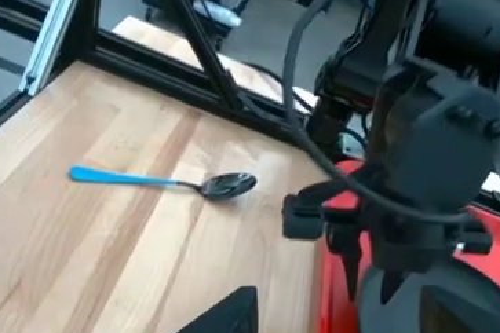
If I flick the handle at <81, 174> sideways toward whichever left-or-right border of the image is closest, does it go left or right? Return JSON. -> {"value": "left"}
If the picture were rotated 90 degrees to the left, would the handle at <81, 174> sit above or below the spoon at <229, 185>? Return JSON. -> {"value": "below"}
